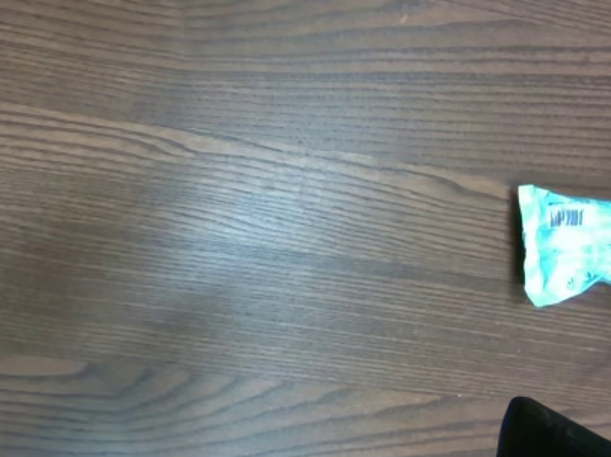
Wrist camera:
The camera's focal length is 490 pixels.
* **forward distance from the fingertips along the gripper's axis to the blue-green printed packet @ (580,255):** 24.5 cm
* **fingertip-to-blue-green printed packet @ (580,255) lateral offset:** Right: 25.1 cm
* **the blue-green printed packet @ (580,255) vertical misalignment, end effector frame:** Down: 8.5 cm
